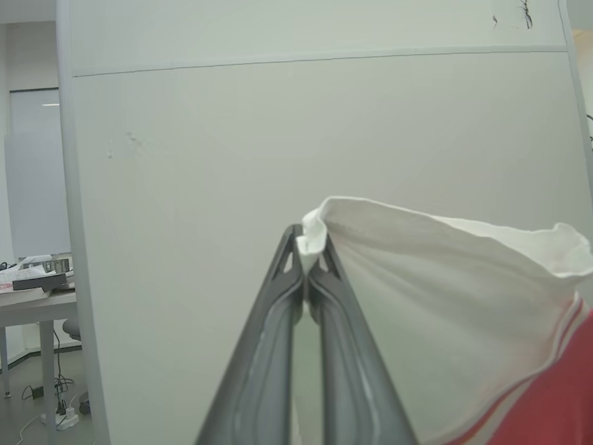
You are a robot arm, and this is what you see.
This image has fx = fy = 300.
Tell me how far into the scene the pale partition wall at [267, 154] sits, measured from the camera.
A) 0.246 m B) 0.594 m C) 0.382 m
B)

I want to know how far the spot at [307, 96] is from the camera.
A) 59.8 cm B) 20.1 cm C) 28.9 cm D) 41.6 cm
A)

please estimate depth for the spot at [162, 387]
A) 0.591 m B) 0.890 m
A)

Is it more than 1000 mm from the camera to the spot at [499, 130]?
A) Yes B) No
B)

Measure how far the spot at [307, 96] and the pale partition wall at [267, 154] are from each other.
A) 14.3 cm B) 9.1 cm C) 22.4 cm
A)

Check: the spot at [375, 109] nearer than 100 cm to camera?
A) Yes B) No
A)

